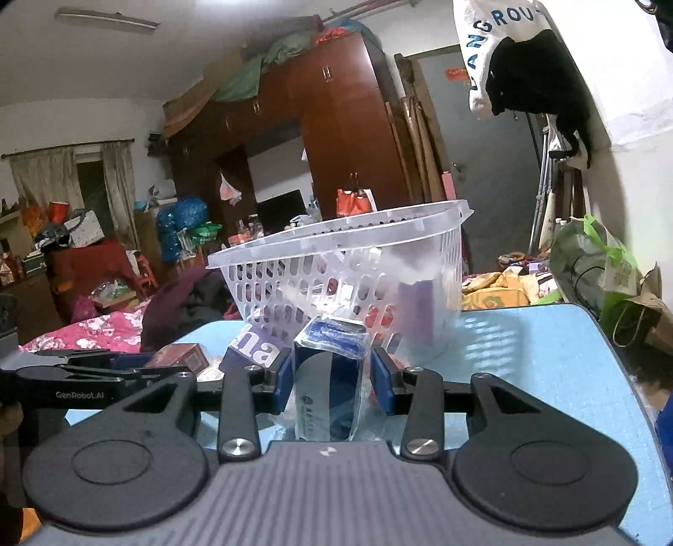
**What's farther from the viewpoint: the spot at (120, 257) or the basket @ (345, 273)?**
the spot at (120, 257)

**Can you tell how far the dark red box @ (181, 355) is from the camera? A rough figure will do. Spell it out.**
twenty-two centimetres

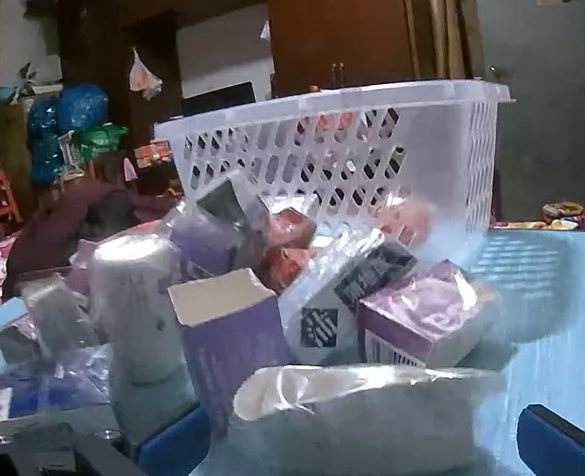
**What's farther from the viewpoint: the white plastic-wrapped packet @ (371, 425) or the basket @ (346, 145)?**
the basket

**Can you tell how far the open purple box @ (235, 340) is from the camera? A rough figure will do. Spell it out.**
eighteen centimetres

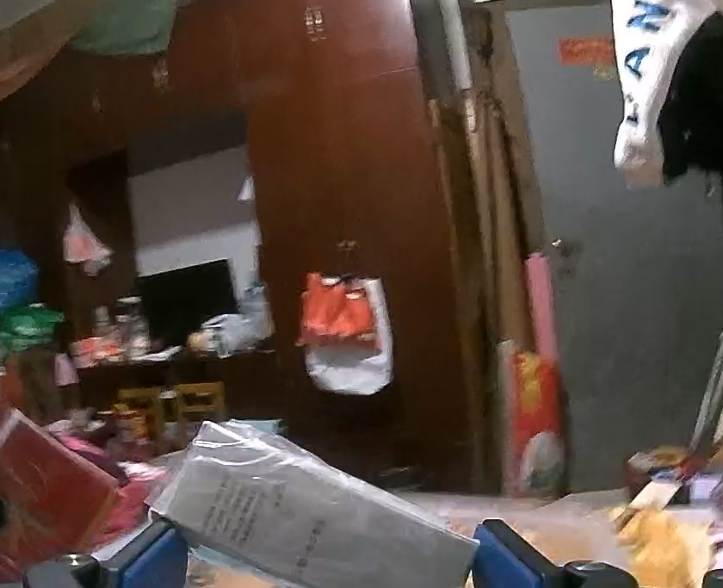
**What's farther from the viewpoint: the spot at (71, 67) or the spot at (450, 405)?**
the spot at (71, 67)

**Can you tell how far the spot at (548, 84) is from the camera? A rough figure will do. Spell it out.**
two hundred forty-four centimetres

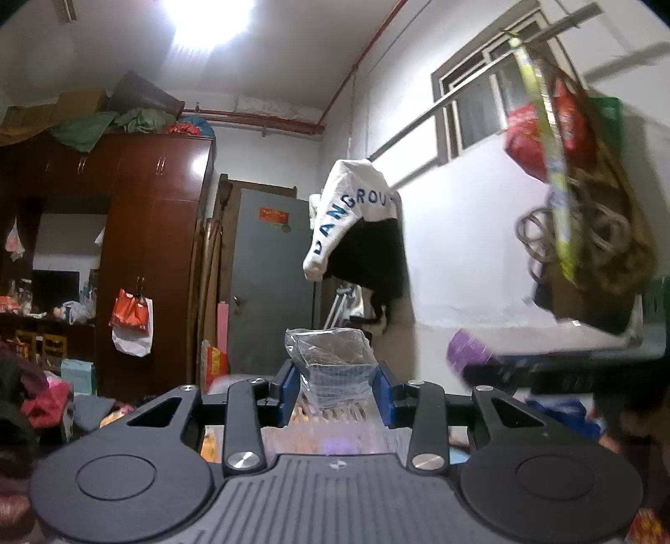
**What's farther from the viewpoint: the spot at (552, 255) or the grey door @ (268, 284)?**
the grey door @ (268, 284)

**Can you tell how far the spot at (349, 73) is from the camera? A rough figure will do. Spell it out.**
two hundred thirty-one centimetres

